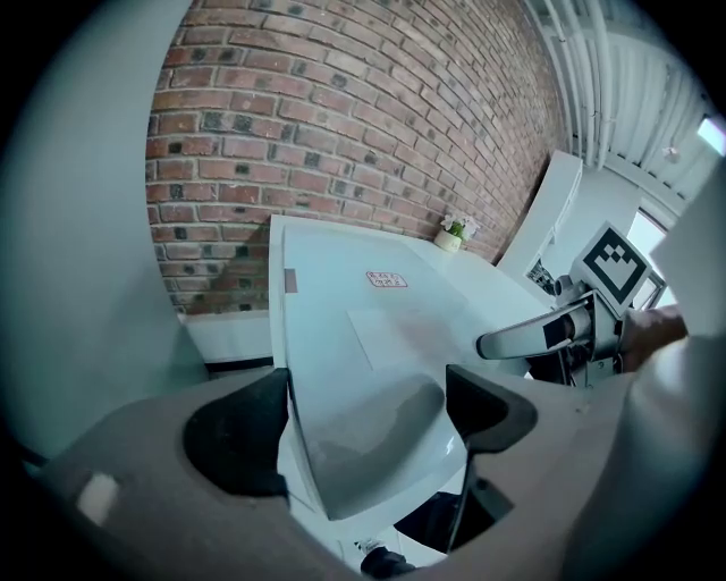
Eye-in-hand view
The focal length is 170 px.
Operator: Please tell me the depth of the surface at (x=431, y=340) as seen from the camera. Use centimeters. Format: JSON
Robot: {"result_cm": 11.5}
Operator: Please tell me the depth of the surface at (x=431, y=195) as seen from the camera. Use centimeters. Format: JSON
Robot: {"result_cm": 63.5}
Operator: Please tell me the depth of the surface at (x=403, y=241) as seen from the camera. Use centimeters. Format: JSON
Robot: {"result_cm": 61.4}
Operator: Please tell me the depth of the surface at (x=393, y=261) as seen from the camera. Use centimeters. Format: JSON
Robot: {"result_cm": 18.4}
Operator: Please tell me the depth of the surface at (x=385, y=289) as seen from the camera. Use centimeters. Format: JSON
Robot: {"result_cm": 13.9}
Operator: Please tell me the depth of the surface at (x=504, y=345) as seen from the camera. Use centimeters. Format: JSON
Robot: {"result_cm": 11.5}
